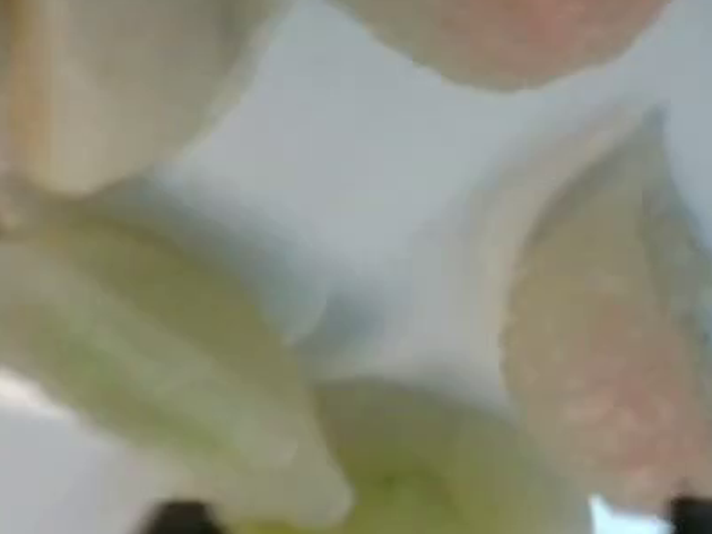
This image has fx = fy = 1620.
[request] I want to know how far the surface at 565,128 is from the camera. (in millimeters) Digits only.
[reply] 159
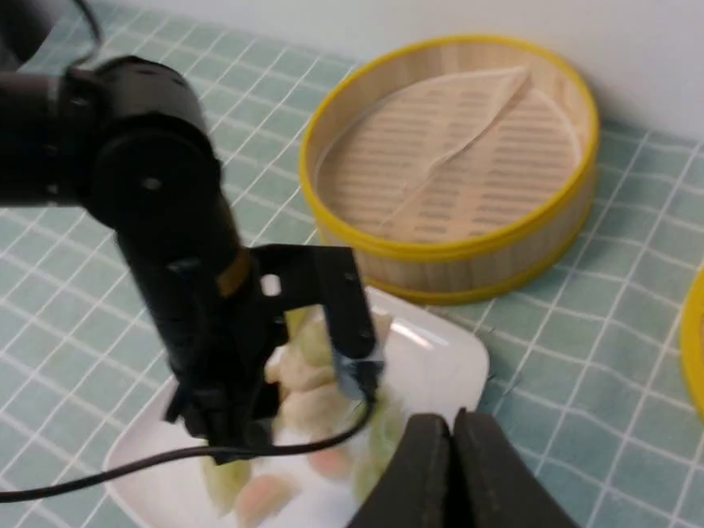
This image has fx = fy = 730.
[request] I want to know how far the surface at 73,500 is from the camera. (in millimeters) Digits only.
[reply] 586
